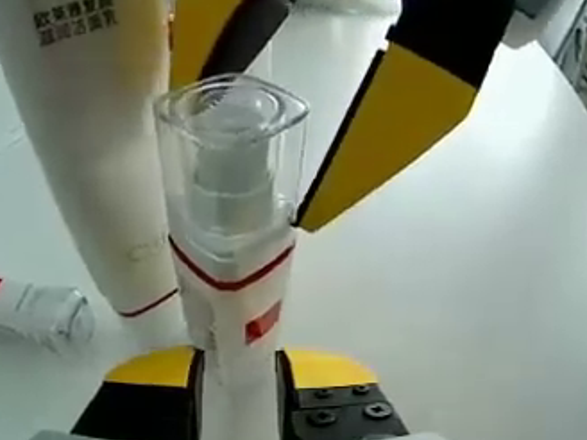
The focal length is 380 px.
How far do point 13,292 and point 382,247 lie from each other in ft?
0.63

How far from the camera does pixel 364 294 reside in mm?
187

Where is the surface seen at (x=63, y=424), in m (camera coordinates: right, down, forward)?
(-0.091, 0.090, 0.120)

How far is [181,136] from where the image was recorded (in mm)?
73

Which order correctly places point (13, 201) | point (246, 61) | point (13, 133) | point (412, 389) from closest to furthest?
1. point (246, 61)
2. point (412, 389)
3. point (13, 201)
4. point (13, 133)

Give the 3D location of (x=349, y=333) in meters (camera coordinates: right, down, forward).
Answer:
(0.027, 0.053, 0.170)

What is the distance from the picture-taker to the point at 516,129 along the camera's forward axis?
0.34 meters

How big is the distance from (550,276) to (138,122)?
0.777 ft

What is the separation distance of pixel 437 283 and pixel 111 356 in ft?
0.55

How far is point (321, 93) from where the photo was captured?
37.0cm

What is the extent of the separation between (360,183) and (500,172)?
25.5 cm

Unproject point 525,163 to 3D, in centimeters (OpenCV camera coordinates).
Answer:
(21.0, -4.3, 29.1)

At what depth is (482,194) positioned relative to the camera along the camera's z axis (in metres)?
0.25

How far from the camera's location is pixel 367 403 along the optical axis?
7.8cm

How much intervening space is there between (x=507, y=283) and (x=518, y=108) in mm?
296

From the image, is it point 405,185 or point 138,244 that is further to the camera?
point 405,185

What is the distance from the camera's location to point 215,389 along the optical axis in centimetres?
14.5

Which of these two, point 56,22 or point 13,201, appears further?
point 13,201

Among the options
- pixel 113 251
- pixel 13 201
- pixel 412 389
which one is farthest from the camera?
pixel 13 201

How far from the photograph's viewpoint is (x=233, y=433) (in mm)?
131

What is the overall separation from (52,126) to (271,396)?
0.421 ft

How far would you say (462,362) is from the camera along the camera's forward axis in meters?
0.16
